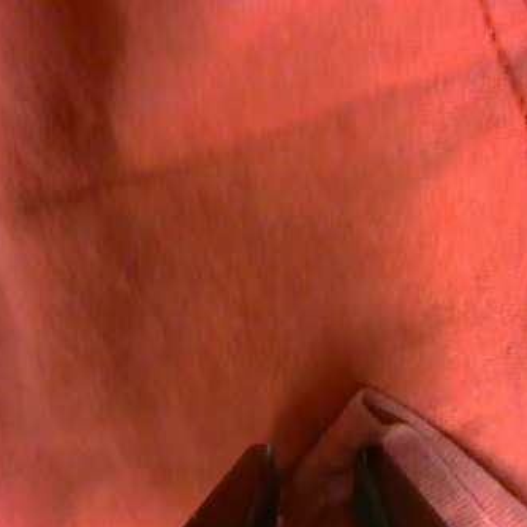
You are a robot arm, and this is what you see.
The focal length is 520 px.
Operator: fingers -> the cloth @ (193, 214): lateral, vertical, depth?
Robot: Move the gripper 2.2 centimetres left, 4.3 centimetres up and 2.0 centimetres forward.
